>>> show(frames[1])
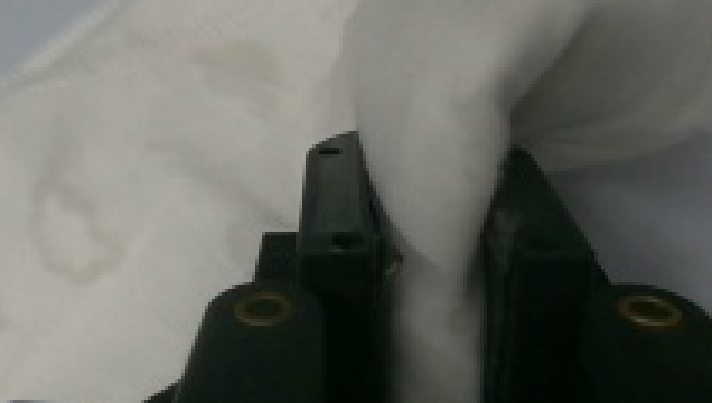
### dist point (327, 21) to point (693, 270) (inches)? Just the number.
3.2

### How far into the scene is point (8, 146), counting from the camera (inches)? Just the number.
5.8

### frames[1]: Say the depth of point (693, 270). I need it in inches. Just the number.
4.9

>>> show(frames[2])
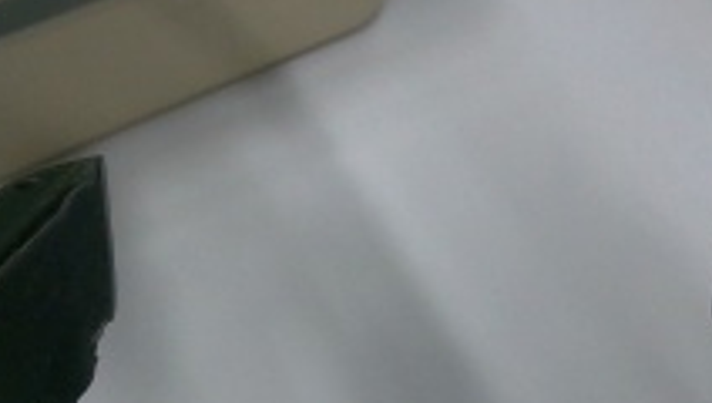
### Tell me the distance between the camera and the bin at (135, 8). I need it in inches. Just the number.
10.6

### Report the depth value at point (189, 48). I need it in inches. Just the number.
11.7

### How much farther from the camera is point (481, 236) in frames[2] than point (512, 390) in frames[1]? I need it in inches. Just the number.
7.5

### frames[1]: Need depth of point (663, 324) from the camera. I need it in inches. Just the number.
2.8

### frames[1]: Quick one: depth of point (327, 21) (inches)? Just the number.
5.6

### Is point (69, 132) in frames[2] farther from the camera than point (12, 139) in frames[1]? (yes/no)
yes

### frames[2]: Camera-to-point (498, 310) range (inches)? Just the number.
10.0

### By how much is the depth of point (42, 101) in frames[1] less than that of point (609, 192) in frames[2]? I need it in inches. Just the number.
5.0

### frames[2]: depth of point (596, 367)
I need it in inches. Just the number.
9.4

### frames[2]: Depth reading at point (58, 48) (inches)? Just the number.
10.5

